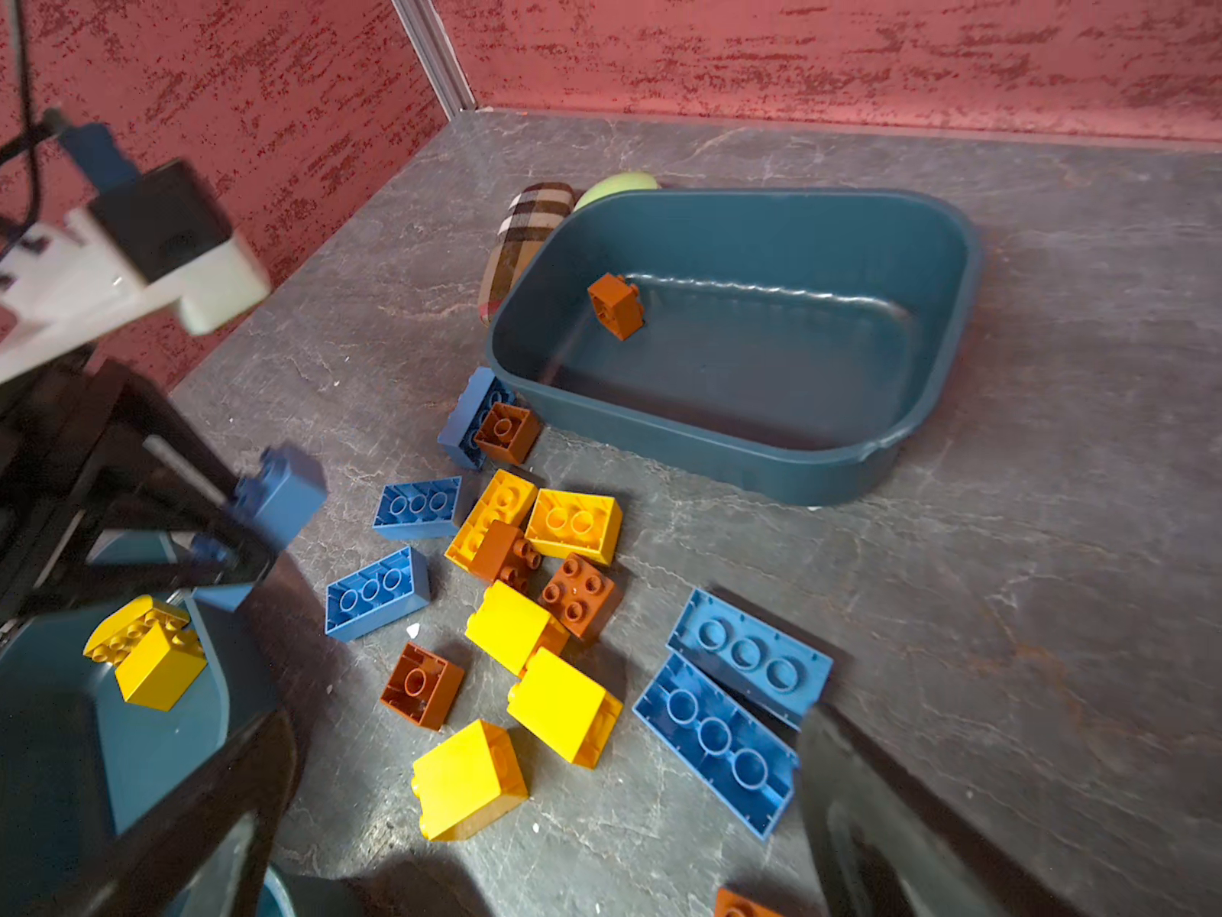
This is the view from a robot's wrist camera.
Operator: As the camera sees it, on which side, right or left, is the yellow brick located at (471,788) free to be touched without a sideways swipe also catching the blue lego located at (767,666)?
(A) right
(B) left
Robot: B
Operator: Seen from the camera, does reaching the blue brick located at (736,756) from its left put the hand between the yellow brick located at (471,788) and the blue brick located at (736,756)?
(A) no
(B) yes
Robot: B
